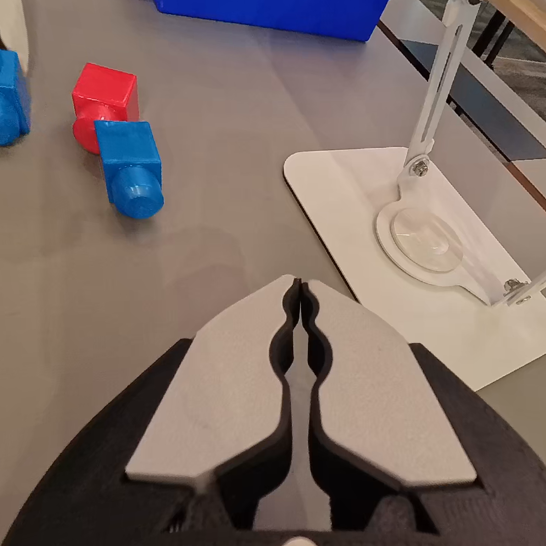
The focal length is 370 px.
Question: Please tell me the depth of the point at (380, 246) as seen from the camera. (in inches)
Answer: Approximately 10.9 in.

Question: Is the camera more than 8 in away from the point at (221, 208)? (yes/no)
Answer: Yes.

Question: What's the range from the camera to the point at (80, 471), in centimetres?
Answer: Approximately 6.5 cm.

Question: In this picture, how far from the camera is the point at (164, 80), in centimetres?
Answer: Approximately 33.8 cm.

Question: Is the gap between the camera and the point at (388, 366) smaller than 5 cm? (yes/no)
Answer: No.

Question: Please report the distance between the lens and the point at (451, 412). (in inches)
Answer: Approximately 2.8 in.

